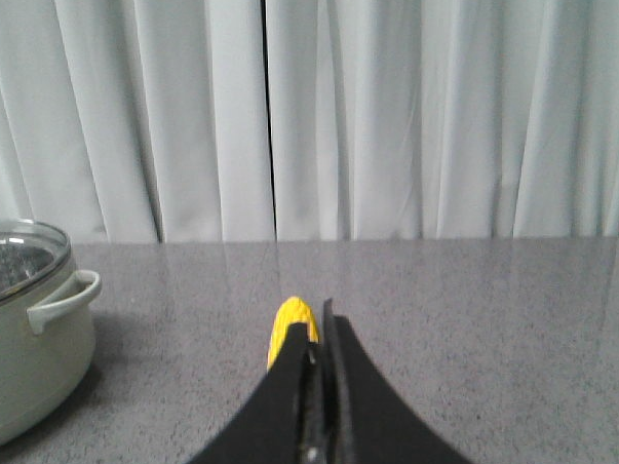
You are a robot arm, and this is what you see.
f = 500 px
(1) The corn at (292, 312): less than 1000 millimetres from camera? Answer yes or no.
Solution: Yes
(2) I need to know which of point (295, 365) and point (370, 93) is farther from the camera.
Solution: point (370, 93)
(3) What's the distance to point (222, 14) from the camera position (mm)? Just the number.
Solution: 717
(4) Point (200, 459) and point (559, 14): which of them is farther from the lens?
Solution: point (559, 14)
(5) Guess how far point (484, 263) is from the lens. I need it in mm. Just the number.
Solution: 746
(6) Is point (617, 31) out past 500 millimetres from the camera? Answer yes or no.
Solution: Yes
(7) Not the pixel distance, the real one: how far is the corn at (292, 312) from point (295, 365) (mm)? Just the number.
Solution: 462
